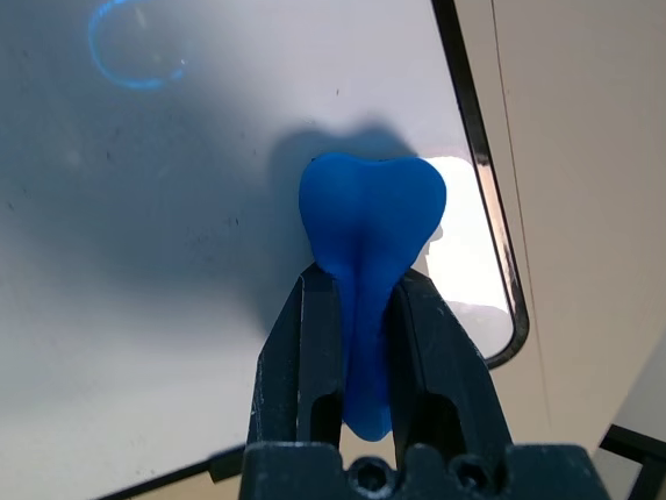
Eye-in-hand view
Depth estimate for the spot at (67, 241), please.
~13.0 cm.
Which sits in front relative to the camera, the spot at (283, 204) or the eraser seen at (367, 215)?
The eraser seen at (367, 215).
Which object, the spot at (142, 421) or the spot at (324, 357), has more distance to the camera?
The spot at (142, 421).
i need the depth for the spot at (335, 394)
~7.8 cm.
